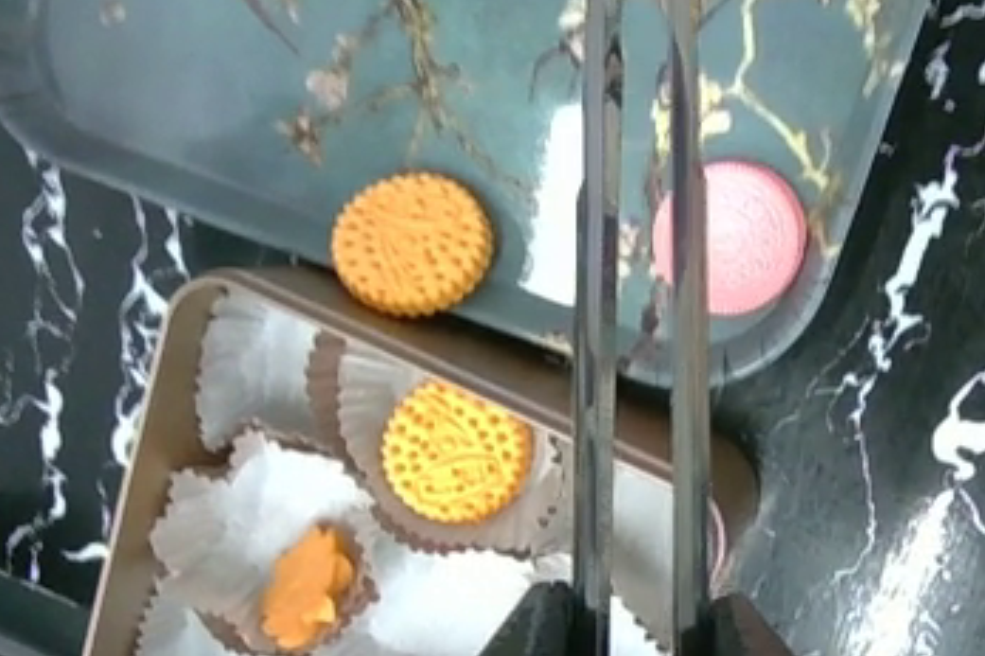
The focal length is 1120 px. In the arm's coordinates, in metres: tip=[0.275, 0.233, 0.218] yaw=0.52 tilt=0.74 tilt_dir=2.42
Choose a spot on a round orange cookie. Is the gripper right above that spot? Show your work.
Round orange cookie: at (452, 455)
Where the gripper would land: (838, 415)
Error right in the picture ≈ -0.121 m
Error up in the picture ≈ -0.014 m
Picture right, in the arm's axes = (cos(yaw), sin(yaw)) = (cos(0.52), sin(0.52)) = (0.868, 0.497)
Picture up, in the arm's axes = (-sin(yaw), cos(yaw)) = (-0.497, 0.868)
Move = error right × picture right + error up × picture up = -0.121 × (0.868, 0.497) + (-0.014) × (-0.497, 0.868) = (-0.098, -0.072) m
Goal = tip + move = (0.275, 0.233) + (-0.098, -0.072) = (0.177, 0.161) m
Length of the move = √((-0.098)² + (-0.072)²) = 0.122 m
Lined up (within 0.02 m)? 0.122 ≥ 0.02, so no
